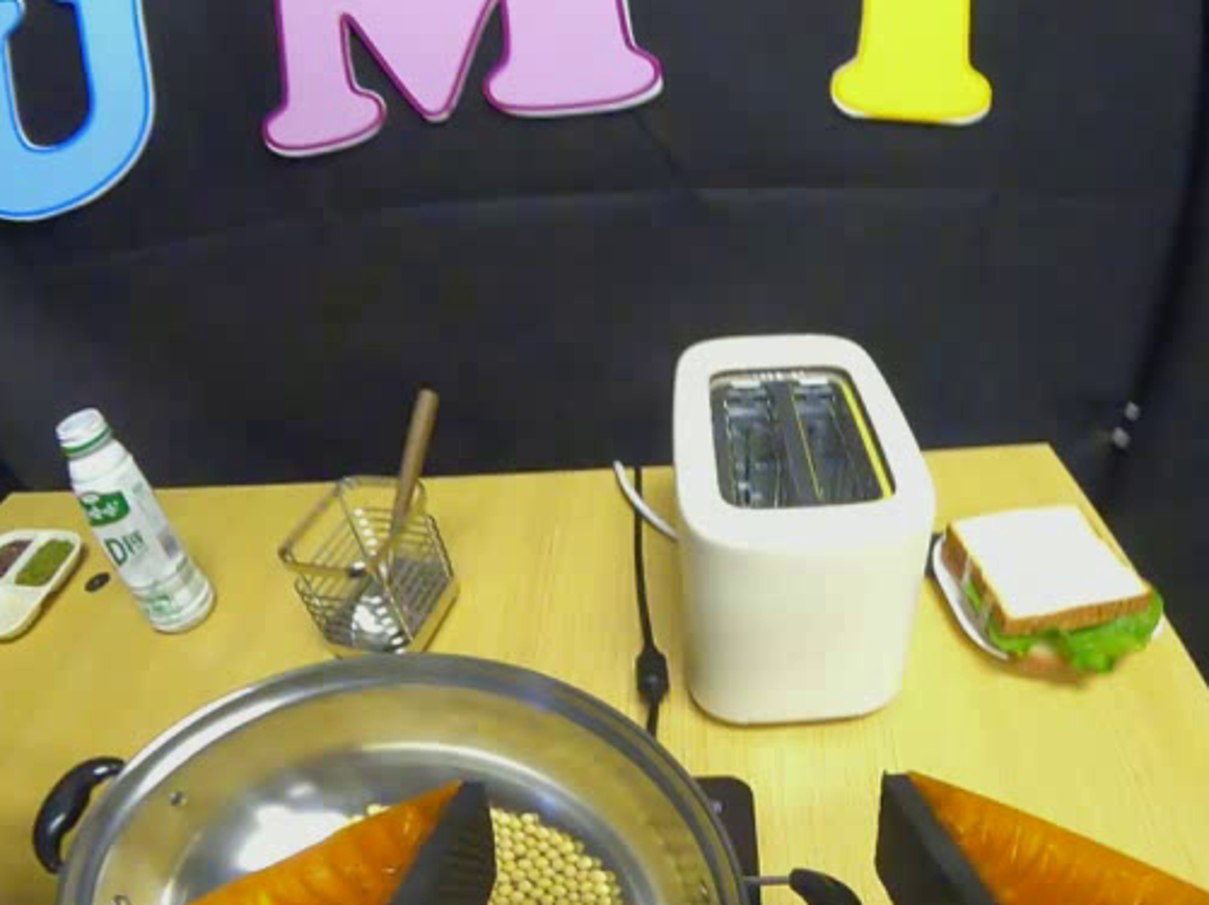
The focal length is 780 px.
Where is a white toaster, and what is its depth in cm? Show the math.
Pixel: (804, 495)
Edge pixels: (681, 534), (932, 520)
Size in pixels = √((932 − 681)² + (534 − 520)²) = 251 px
Real size ≈ 11.8 cm
Depth = focal length × real size ÷ size in pixels = 780 × 11.8 ÷ 251 = 36.7 cm
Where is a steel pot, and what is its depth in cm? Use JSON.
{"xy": [334, 737], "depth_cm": 31.1}
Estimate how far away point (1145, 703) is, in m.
0.396
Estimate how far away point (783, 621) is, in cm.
37.1
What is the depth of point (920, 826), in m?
0.114
